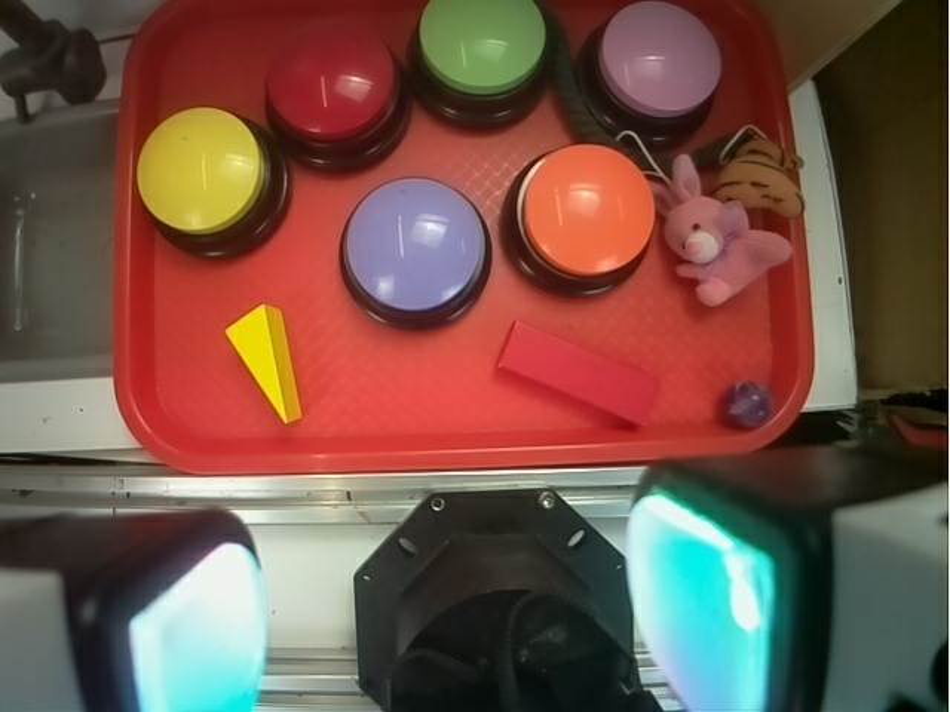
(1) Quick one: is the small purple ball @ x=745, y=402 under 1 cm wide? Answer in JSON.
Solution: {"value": false}
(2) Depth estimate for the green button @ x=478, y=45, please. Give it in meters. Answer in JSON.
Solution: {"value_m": 0.254}
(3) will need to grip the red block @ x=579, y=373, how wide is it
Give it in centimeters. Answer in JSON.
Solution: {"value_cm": 2.7}
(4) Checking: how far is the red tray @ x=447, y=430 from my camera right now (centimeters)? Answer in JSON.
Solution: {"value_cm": 26.9}
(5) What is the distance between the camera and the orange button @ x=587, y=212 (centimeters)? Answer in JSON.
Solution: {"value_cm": 24.5}
